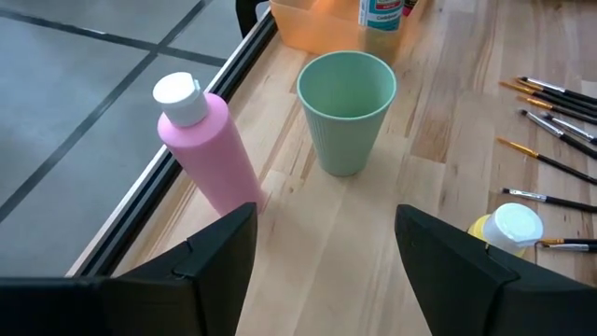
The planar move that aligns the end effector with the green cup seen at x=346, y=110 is 37 millimetres to the right and 6 millimetres up.
